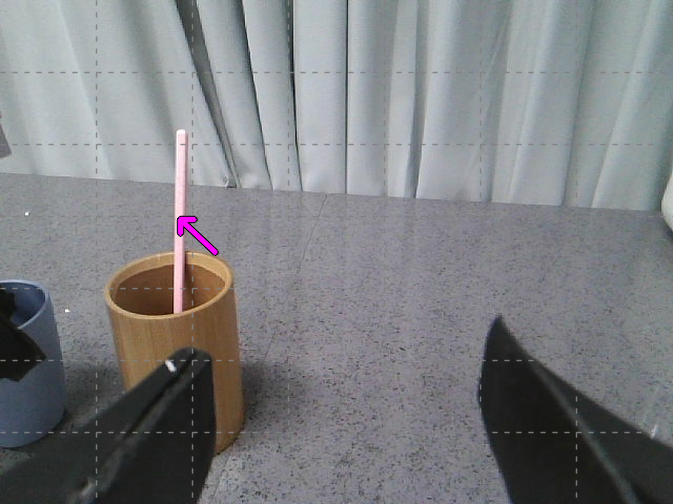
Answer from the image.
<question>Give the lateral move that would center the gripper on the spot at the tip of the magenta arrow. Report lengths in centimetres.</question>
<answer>left 11.2</answer>
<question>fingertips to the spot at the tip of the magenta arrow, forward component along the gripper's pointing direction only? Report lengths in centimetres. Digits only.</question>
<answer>24.6</answer>
